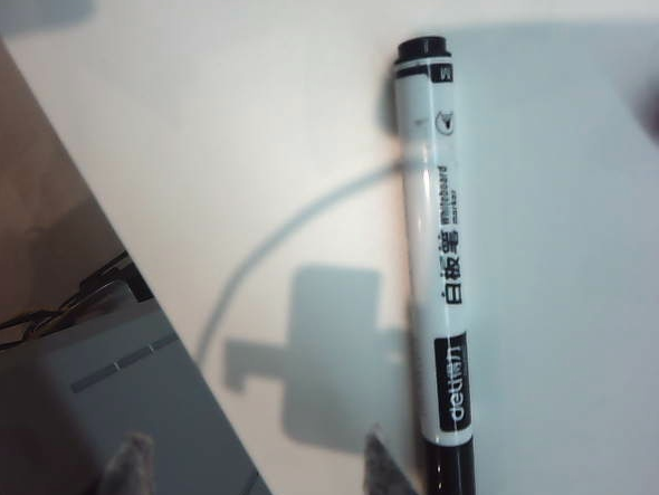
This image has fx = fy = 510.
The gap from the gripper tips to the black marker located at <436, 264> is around 0.070 m.
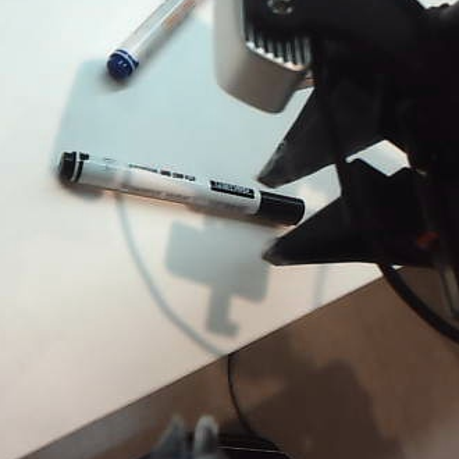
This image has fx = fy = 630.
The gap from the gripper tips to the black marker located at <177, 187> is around 0.258 m.
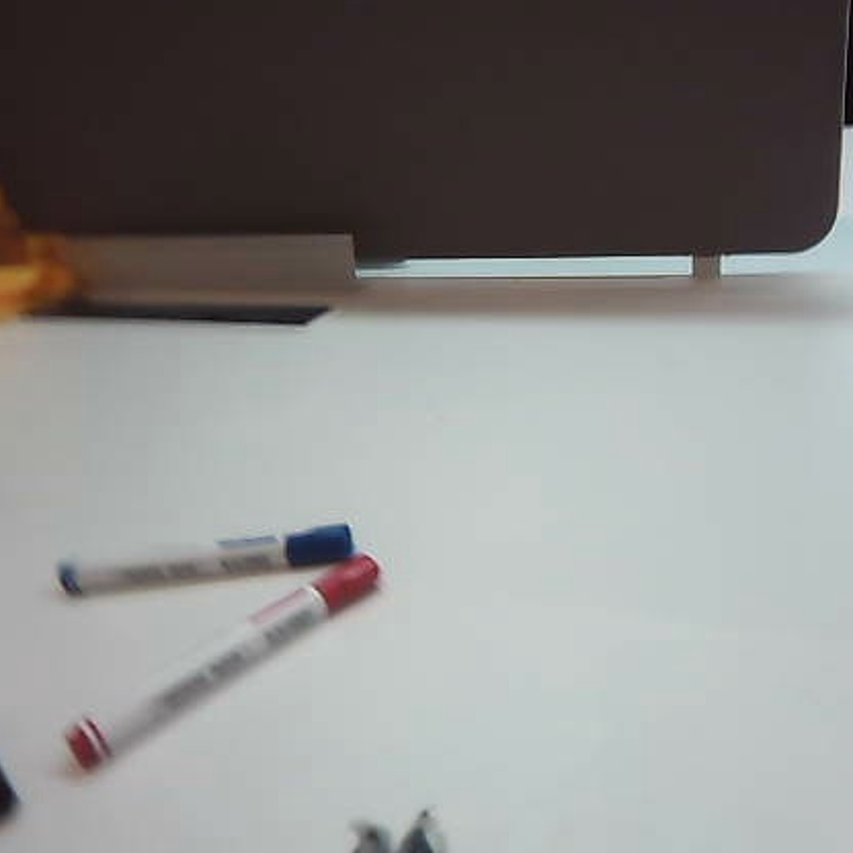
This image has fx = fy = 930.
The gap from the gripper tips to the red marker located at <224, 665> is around 0.305 m.
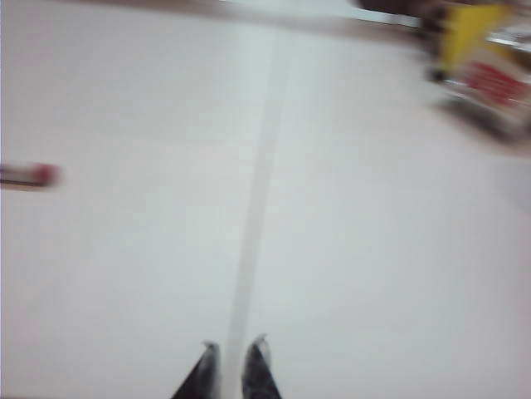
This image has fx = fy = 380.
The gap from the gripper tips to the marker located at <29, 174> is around 0.251 m.
